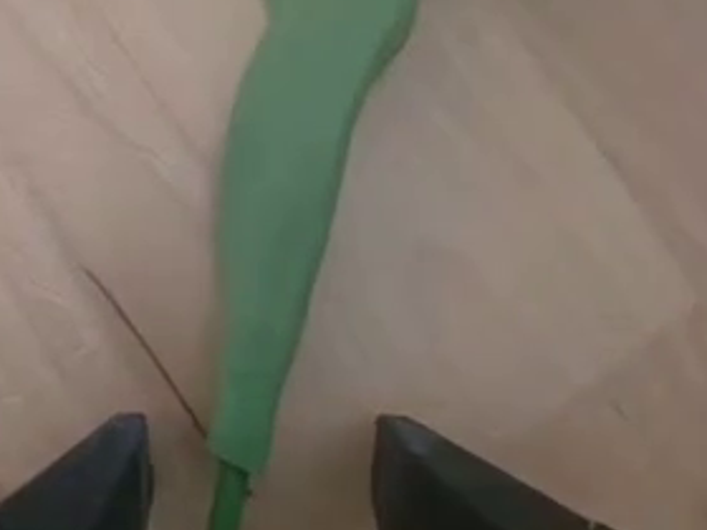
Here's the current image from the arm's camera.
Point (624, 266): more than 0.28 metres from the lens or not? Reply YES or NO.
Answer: NO
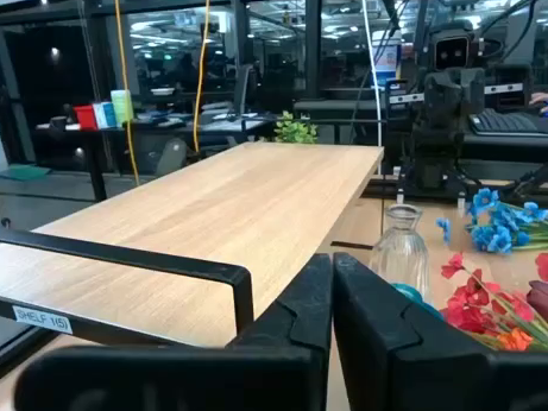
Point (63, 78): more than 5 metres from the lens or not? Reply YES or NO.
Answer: NO
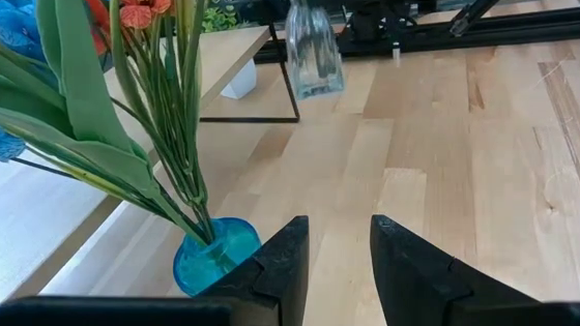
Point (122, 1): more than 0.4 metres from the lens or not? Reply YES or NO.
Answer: NO
